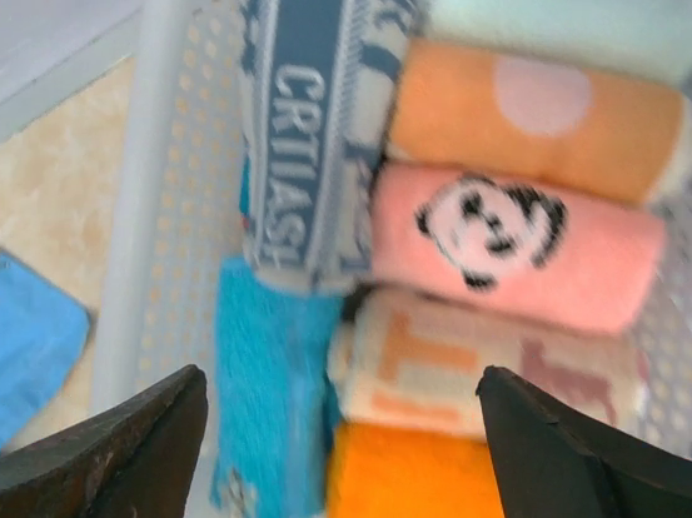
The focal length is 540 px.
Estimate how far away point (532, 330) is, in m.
0.246
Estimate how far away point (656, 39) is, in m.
0.228
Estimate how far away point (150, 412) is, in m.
0.108
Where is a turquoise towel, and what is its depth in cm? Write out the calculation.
Pixel: (274, 325)
Opposite edges: (218, 390), (329, 399)
Apparent size = √((329 - 218)² + (399 - 390)²) = 111 px
True size ≈ 5.4 cm
Depth = focal length × true size / apparent size = 540 × 5.4 / 111 = 26.3 cm
